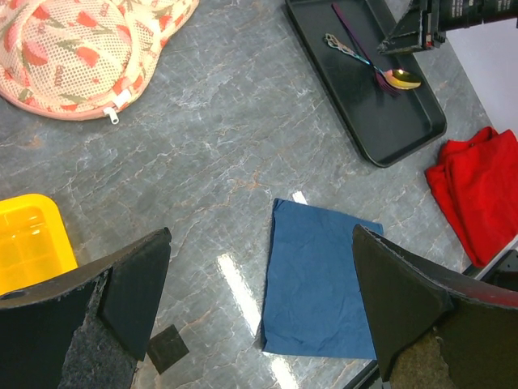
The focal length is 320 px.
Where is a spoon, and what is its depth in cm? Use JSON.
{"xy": [400, 79], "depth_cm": 59.5}
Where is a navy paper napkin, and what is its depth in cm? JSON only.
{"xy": [313, 312], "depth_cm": 42.4}
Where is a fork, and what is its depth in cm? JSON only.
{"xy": [385, 87], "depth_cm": 59.4}
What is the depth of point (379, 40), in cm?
62.1
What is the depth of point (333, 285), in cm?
44.8
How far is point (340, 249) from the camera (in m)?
0.465
